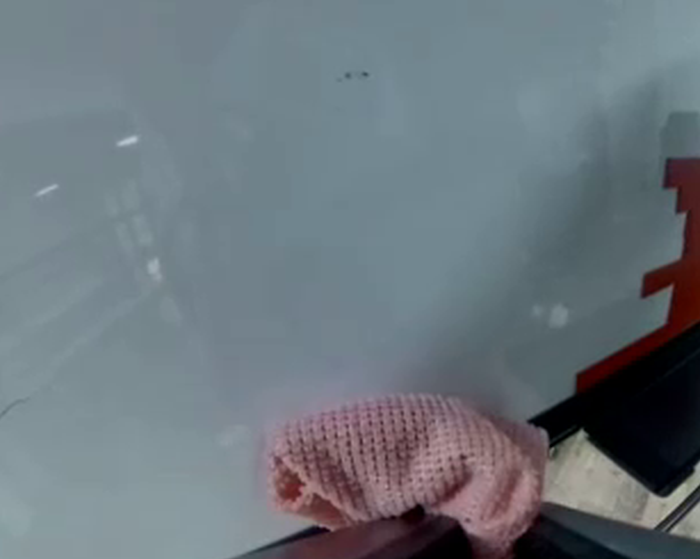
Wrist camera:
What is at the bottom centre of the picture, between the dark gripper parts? A pink textured cloth
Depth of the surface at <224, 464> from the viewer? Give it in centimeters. Approximately 8.2 centimeters.
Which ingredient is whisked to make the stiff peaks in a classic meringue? Egg whites
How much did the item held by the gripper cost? The photo doesn't show its price, so I can't tell.
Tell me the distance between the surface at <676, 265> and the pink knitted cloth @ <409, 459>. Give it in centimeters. Approximately 12.8 centimeters.
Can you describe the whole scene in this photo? A gripper holds a crumpled pink cloth against a smooth, glossy grey surface with a few small dark marks and some light reflections. At the right there is a red shape with a stepped edge, next to a black edge.
